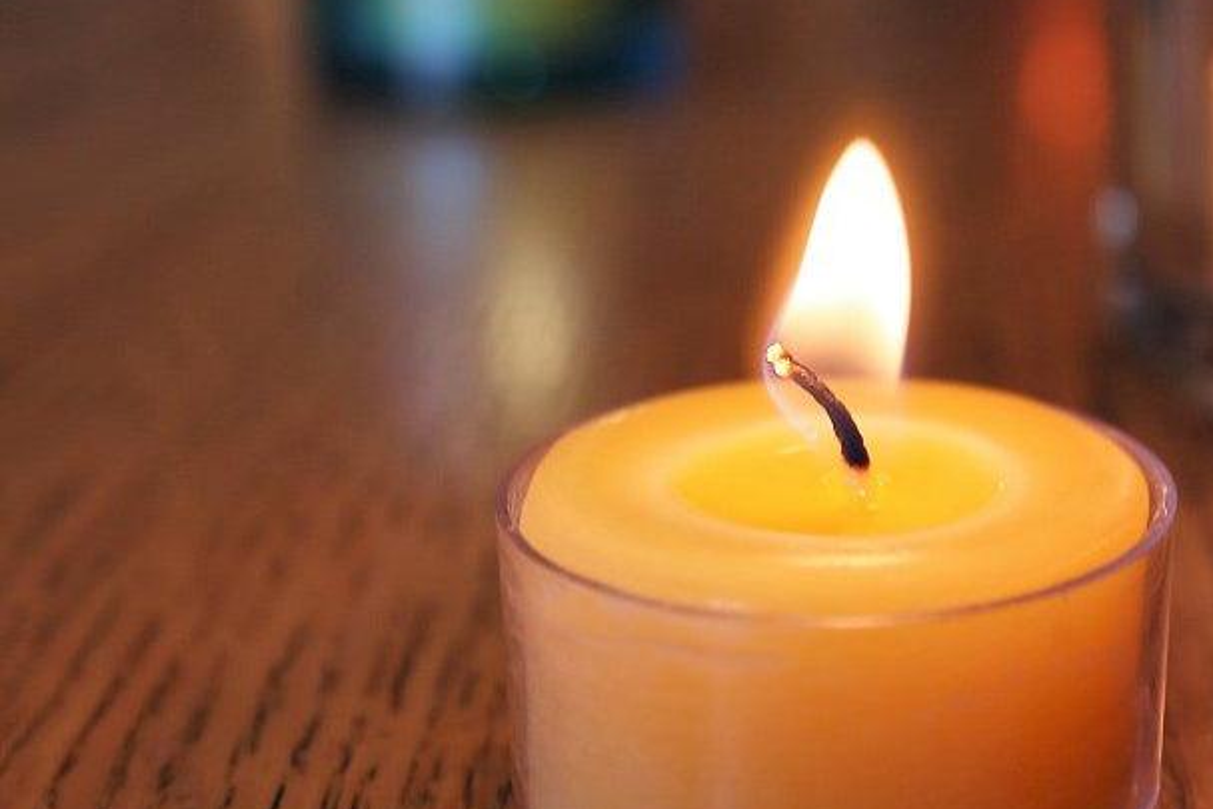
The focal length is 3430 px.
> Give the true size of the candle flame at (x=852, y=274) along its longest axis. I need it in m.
0.016 m
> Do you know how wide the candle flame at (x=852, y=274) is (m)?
0.007 m
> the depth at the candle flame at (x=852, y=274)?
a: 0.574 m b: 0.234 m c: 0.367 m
b: 0.234 m
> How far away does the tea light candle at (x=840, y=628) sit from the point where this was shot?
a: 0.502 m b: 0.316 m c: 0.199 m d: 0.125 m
c: 0.199 m
